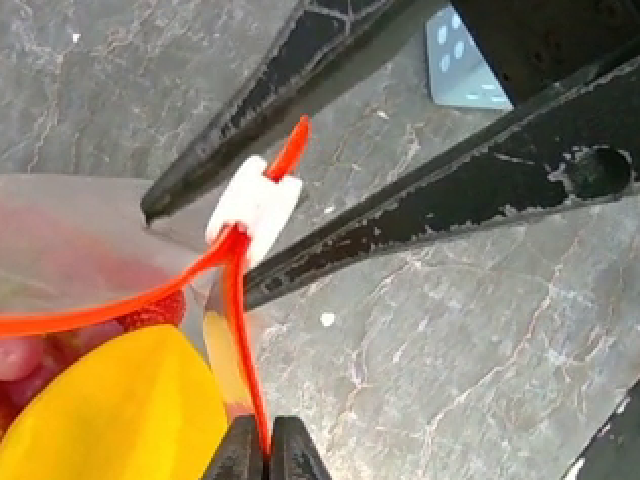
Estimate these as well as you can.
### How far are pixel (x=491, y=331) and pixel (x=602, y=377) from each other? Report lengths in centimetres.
7.2

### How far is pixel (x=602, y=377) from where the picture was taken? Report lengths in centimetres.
43.2

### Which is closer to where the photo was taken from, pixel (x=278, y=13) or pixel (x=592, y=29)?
pixel (x=592, y=29)

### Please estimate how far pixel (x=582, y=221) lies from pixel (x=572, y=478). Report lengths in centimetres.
14.0

